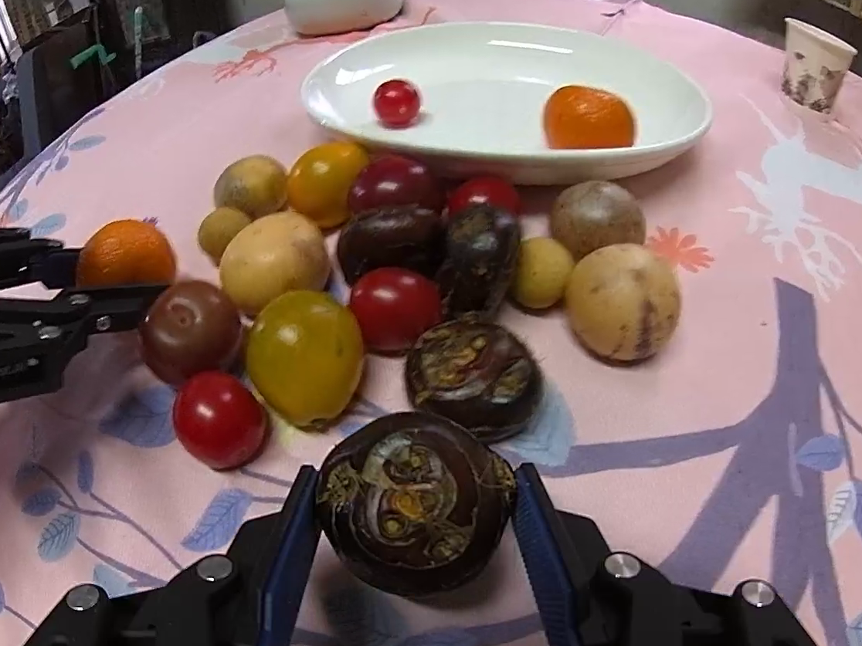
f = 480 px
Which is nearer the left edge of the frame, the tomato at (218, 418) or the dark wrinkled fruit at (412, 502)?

the tomato

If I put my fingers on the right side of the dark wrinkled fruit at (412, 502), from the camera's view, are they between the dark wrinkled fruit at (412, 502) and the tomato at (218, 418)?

no

